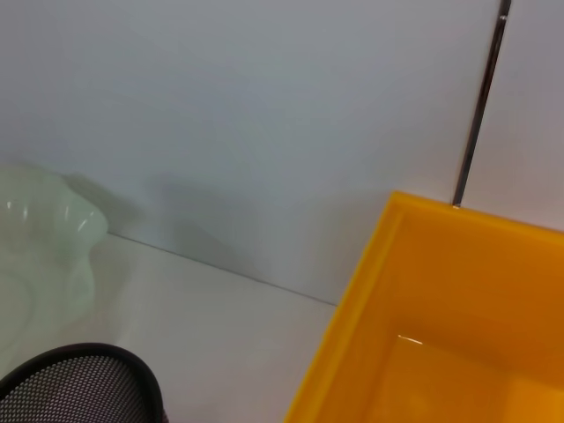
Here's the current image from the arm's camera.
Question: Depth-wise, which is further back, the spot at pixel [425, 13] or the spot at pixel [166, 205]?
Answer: The more distant is the spot at pixel [166, 205].

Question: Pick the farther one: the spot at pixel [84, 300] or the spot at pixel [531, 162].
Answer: I think the spot at pixel [84, 300].

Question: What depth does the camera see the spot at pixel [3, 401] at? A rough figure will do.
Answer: That's 0.24 m.

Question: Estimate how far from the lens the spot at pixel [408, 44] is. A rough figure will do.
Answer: Around 0.24 m.

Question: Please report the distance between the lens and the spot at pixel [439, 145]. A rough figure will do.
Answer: About 0.27 m.

